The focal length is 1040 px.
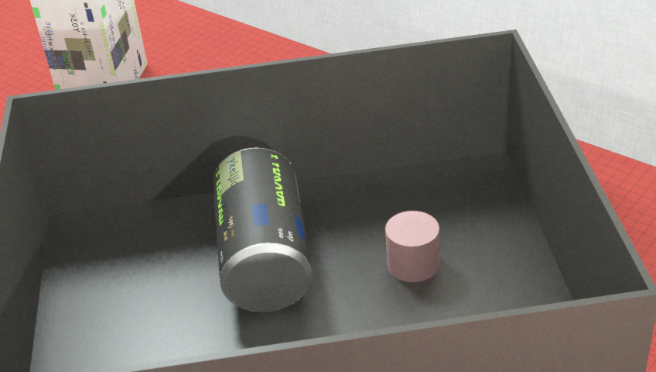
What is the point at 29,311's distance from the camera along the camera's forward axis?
2.479 feet

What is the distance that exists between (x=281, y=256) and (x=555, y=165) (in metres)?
0.207

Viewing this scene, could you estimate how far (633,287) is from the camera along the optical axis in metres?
0.616

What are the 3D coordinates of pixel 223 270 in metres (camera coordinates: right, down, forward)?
(-0.073, 0.059, 0.729)

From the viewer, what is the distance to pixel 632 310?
0.592m

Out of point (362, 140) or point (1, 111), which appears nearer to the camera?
point (362, 140)

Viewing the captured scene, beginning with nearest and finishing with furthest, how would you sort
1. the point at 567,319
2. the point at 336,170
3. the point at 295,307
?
the point at 567,319
the point at 295,307
the point at 336,170

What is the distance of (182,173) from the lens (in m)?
0.859

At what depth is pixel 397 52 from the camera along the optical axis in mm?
813

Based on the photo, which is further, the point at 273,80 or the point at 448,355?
the point at 273,80

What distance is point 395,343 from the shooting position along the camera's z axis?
58.3 centimetres

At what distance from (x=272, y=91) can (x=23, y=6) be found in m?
0.472

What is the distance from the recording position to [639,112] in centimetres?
127.4

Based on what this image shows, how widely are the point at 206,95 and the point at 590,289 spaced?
0.327 meters

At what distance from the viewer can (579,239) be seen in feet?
2.338

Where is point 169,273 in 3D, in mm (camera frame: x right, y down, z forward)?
(-122, 68, 800)

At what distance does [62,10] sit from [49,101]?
6.52 inches
